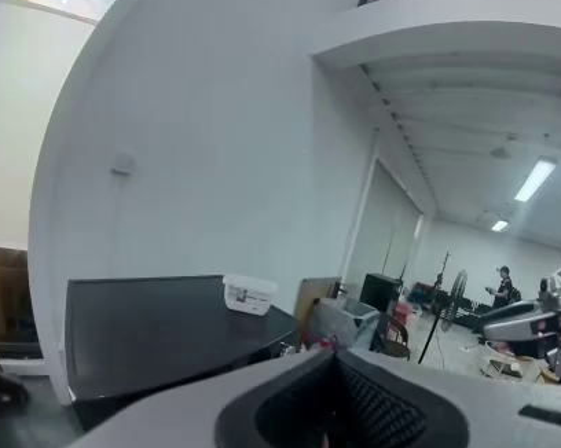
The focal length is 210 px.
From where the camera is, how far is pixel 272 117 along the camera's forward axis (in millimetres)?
1289

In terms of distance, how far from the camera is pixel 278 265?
1.553 metres

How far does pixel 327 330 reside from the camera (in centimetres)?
166.9

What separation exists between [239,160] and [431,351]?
11.457 feet

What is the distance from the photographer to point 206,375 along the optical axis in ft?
1.123

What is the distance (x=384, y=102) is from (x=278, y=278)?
211.1 centimetres

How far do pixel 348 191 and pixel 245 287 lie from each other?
5.454ft

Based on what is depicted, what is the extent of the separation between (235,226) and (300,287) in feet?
2.760

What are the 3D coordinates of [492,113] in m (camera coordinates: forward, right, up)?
(1.163, 1.825, 1.111)

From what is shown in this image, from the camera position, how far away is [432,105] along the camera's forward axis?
1576 mm

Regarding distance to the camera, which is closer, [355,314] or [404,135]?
[355,314]

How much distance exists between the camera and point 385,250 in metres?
3.211

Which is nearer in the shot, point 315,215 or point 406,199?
point 315,215

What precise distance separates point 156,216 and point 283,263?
93.7cm

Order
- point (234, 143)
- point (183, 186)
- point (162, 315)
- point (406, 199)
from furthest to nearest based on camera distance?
point (406, 199)
point (234, 143)
point (183, 186)
point (162, 315)

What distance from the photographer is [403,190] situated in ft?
10.867

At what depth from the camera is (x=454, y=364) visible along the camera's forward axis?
71.39 inches

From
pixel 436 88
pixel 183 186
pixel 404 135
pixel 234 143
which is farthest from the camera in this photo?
pixel 404 135

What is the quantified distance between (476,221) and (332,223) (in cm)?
446.4

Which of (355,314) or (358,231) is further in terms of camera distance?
(358,231)

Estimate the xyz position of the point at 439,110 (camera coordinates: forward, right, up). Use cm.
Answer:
(159.1, 152.2, 122.6)

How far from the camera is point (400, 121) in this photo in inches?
83.44

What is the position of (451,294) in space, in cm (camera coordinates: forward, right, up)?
(172.2, 190.4, -78.1)
